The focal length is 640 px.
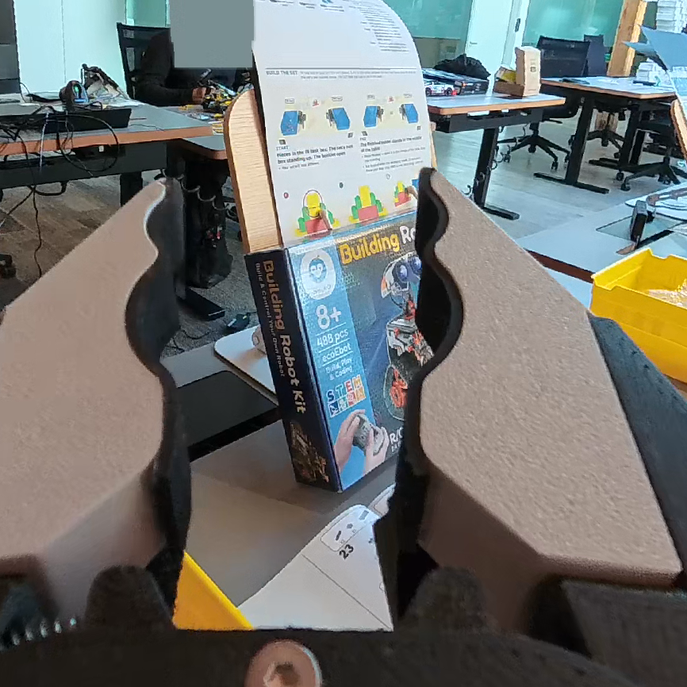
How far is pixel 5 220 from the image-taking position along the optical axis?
304.5 cm

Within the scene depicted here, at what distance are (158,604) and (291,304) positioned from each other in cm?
49.9

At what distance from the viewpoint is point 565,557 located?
0.068 metres

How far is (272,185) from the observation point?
2.062 feet

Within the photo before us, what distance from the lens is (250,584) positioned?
1.743 ft

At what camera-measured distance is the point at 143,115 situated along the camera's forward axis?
195.7cm

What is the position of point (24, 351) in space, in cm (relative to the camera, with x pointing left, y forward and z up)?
(4.4, 8.6, -0.1)

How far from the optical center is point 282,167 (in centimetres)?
63.5

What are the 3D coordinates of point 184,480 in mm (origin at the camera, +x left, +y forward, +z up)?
(20, 82, -16)

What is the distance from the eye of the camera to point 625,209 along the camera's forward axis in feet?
5.460

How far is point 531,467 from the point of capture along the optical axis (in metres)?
0.076

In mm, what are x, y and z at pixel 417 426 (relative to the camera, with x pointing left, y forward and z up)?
(-9, 79, -9)

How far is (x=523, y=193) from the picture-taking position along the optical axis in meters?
4.436
